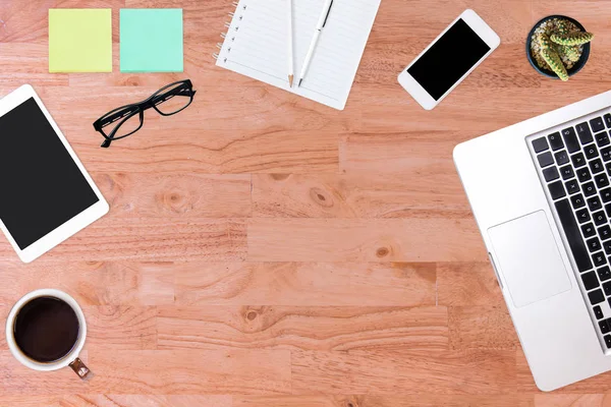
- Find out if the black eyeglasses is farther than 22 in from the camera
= Yep.
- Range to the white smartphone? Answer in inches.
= 41.3
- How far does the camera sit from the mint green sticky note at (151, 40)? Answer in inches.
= 41.2
